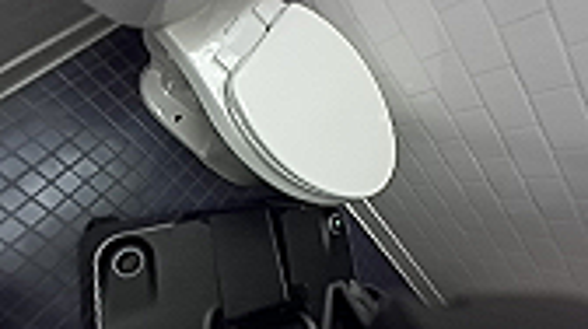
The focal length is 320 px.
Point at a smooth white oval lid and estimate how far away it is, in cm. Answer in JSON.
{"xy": [309, 110], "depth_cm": 64.8}
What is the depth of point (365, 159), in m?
0.731
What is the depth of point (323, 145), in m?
0.660
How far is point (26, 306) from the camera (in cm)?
71.9
